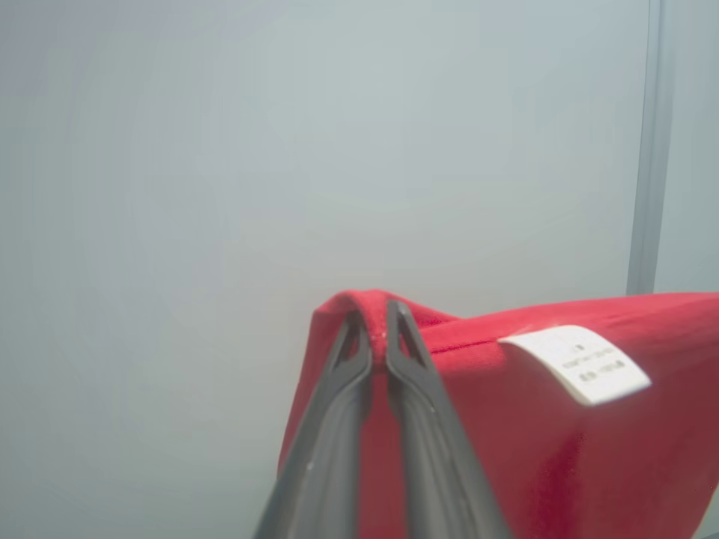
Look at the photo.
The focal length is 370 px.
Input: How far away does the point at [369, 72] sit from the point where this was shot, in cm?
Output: 46.9 cm.
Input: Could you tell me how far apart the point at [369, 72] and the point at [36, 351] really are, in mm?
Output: 497 mm.
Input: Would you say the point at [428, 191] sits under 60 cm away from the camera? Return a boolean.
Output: True
